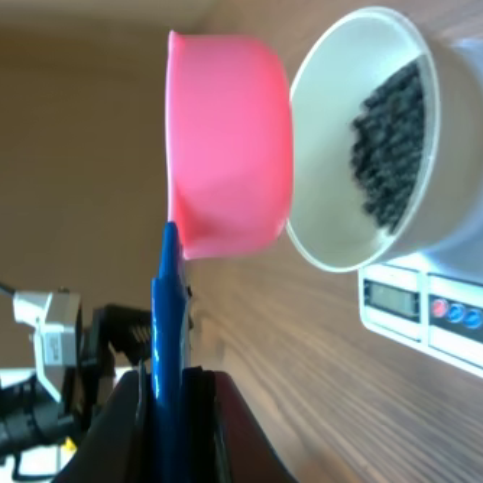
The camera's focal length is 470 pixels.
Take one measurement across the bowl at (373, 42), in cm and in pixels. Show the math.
Actual size ≈ 13.9 cm
Edge pixels: (388, 259), (393, 10)
Apparent size = √((393 − 388)² + (259 − 10)²) = 249 px
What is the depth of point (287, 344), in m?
0.581
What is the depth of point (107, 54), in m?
1.022
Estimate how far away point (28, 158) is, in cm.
101.7
